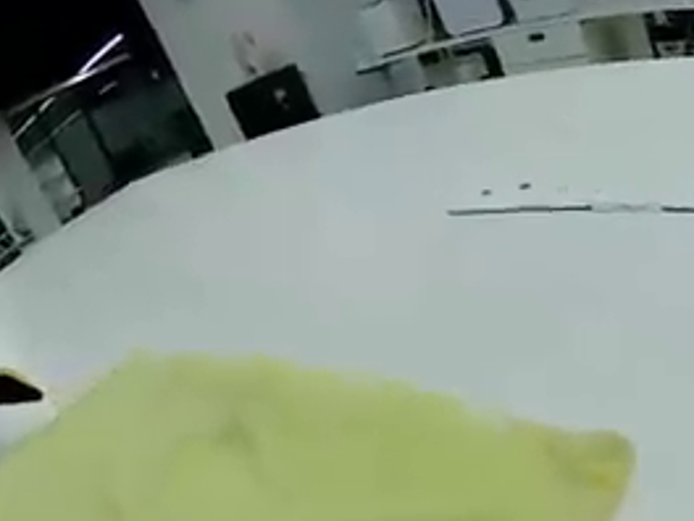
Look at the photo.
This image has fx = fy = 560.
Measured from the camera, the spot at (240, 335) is 39.1 centimeters away.
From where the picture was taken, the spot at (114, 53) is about 485.1 centimeters away.
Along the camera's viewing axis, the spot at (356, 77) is 287.8 centimeters out.
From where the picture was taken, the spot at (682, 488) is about 16.1 centimeters away.
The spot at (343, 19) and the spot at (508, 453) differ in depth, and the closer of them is the spot at (508, 453).
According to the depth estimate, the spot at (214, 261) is 57.8 centimeters from the camera.
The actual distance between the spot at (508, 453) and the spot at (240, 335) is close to 23.7 centimeters.
